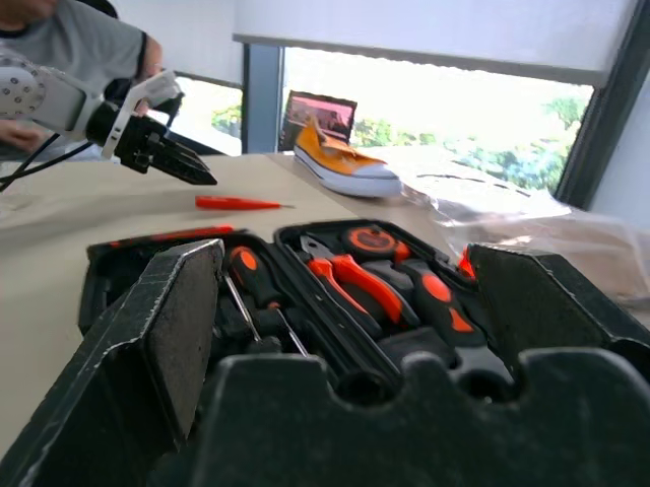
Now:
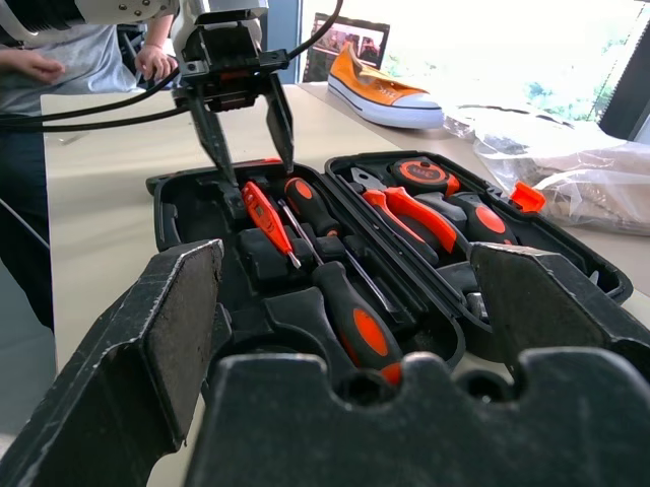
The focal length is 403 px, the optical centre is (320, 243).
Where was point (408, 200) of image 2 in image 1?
[355, 268]
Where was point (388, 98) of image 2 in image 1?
[348, 168]
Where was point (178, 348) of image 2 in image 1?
on the gripper
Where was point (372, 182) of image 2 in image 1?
[320, 250]
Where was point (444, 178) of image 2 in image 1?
[393, 245]
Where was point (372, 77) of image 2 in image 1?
[333, 148]
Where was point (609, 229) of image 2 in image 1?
hidden
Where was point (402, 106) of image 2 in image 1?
[361, 175]
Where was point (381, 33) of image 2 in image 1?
[349, 109]
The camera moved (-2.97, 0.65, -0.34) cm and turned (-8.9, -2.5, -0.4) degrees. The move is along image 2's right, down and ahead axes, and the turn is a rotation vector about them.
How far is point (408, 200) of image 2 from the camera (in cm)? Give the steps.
Match in image 1: (355, 268)
Lens distortion: small
Corrected for the turn = (355, 268) rotated by (8.9, 2.5, 0.4) degrees = (373, 206)
Parallax in x = 373 - 408 = -35 px
Pixels from centre = 373 - 320 = 53 px
Depth = (focal length × move right - pixels from centre × move ahead) / parallax = (403 × (-2.97) - 53 × (-0.34)) / (-35) = (-1196.91 - (-18.02)) / (-35) = -1178.89 / (-35) = 33.7 cm
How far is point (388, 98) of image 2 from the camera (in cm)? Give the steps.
Match in image 1: (348, 168)
Lens distortion: small
Corrected for the turn = (348, 168) rotated by (8.9, 2.5, 0.4) degrees = (368, 101)
Parallax in x = 368 - 388 = -20 px
Pixels from centre = 368 - 320 = 48 px
Depth = (focal length × move right - pixels from centre × move ahead) / parallax = (403 × (-2.97) - 48 × (-0.34)) / (-20) = (-1196.91 - (-16.32)) / (-20) = -1180.59 / (-20) = 59.0 cm
